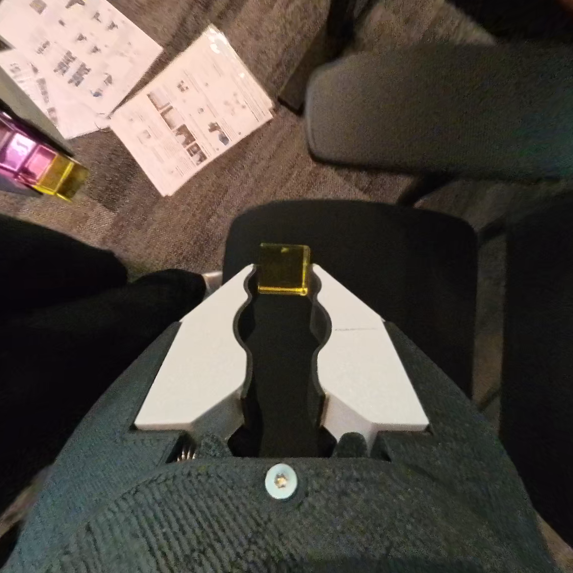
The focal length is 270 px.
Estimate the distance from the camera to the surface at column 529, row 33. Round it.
0.31m

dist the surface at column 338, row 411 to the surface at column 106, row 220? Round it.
1.03m

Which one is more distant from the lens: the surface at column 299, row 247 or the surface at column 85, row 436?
The surface at column 299, row 247

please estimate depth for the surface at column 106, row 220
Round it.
0.87m

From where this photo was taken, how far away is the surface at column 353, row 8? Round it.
0.78m

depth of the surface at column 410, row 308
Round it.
0.48m

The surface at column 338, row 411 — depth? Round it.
0.07m

